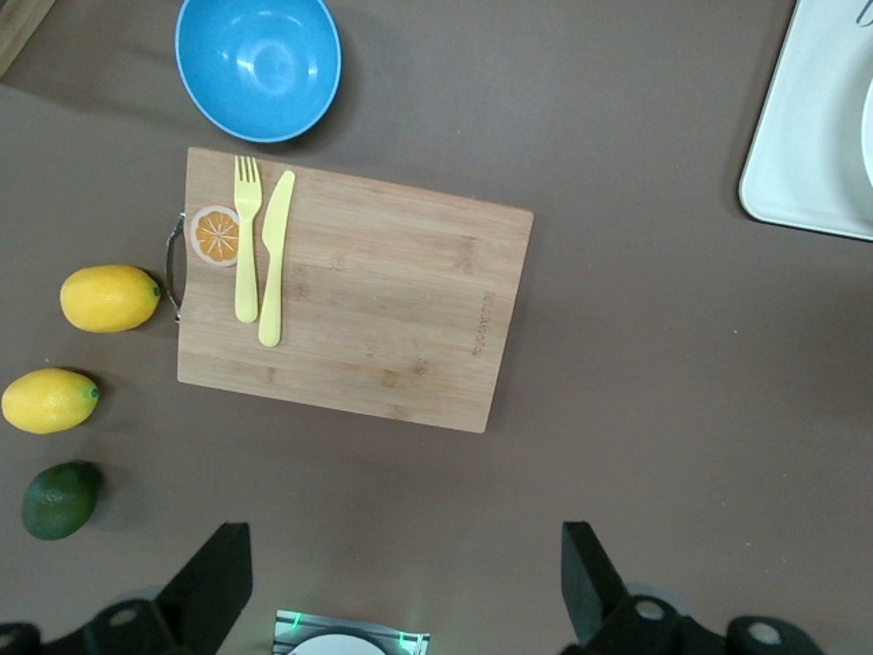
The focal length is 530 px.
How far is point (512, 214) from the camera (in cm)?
50.4
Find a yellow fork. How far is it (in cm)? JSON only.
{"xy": [248, 239], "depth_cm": 50.3}
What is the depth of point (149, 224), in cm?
51.8
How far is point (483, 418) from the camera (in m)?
0.563
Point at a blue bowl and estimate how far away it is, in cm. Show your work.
Location: (257, 64)
Endpoints: (179, 71), (340, 71)
Size in the image = 340 − 179 = 161 px
Real size ≈ 13.2 cm
Depth = focal length × real size ÷ size in the image = 530 × 13.2 ÷ 161 = 43.5 cm
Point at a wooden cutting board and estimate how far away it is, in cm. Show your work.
Location: (363, 292)
Endpoints: (185, 264), (509, 323)
Size in the image = √((509 − 185)² + (323 − 264)²) = 329 px
Real size ≈ 32.4 cm
Depth = focal length × real size ÷ size in the image = 530 × 32.4 ÷ 329 = 52.2 cm
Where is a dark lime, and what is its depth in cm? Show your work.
Location: (60, 498)
Endpoints: (62, 464), (62, 538)
Size in the image = 538 − 464 = 74 px
Real size ≈ 7.6 cm
Depth = focal length × real size ÷ size in the image = 530 × 7.6 ÷ 74 = 54.4 cm
